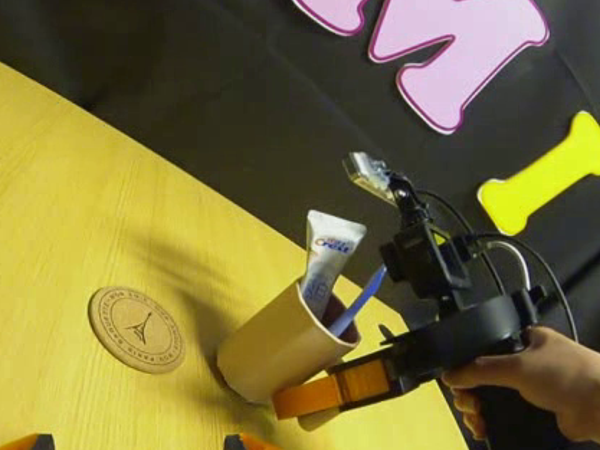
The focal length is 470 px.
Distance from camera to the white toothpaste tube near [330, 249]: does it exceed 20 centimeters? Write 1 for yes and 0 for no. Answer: 1
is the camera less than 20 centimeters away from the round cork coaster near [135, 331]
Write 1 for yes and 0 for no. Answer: 0
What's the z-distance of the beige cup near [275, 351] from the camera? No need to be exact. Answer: 34 centimeters.
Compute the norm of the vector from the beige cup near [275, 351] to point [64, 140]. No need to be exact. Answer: 37 centimeters.
